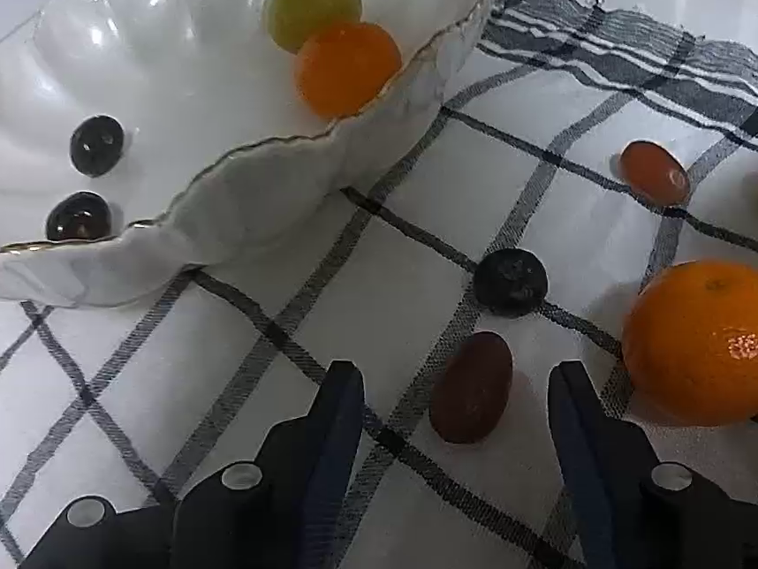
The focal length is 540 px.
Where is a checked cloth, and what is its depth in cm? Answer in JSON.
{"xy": [109, 432], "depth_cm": 14.1}
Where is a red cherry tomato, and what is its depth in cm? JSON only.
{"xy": [654, 173], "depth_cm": 18.5}
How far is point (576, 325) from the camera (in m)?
0.158
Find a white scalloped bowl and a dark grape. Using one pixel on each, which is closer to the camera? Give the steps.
White scalloped bowl: at (20, 132), depth ~ 21.9 cm
Dark grape: at (508, 282), depth ~ 15.7 cm
Compare the depths: 15.7 < 21.9
Closer to the camera: dark grape
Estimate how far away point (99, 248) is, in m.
0.110
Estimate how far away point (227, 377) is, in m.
0.154
